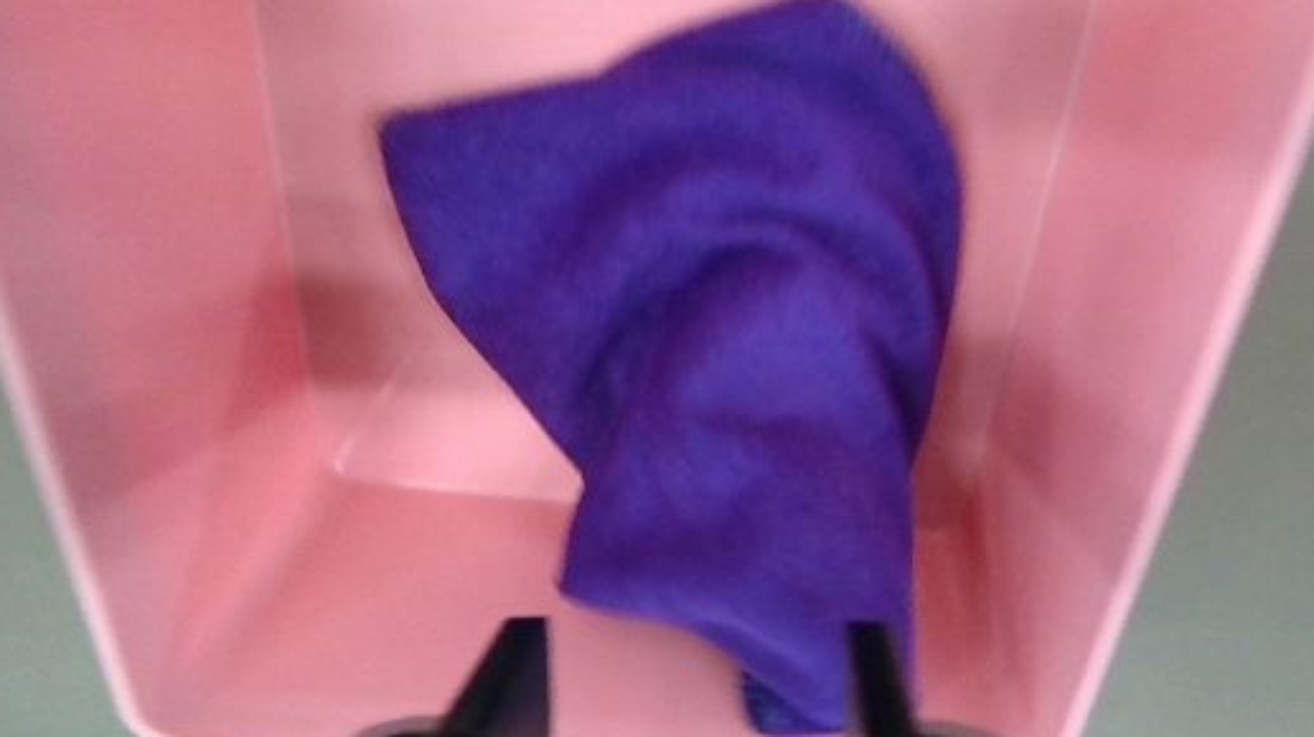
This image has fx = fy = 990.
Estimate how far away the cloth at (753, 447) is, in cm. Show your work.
Real span ~ 19.0 cm
Edges: (636, 51), (837, 729)
Span in pixels = sqrt((837 - 636)**2 + (729 - 51)**2) = 707 px
Depth = focal length * real span / span in pixels = 990 * 19.0 / 707 = 26.6 cm
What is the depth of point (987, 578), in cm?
31.1
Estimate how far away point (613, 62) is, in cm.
26.4
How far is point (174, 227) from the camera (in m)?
0.24
